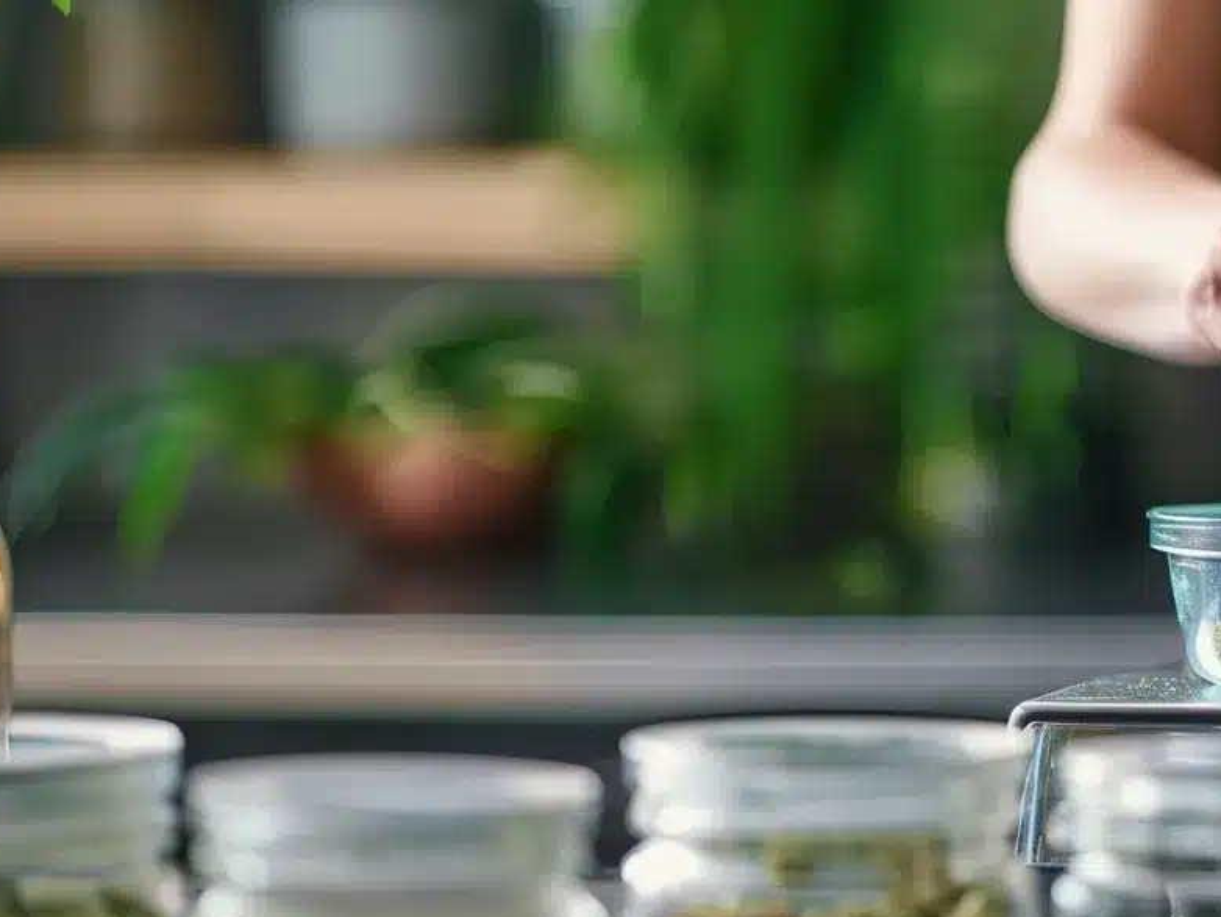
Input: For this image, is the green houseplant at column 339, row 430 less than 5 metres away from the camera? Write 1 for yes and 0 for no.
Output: 1
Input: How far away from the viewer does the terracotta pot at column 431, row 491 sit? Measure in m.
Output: 2.0 metres
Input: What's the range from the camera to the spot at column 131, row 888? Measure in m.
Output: 1.0 metres
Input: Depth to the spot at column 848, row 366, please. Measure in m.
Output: 2.0 metres
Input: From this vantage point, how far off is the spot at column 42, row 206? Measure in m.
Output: 2.1 metres
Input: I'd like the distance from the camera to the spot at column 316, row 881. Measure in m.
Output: 1.0 metres
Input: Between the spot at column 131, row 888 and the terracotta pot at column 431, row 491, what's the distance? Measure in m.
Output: 1.0 metres
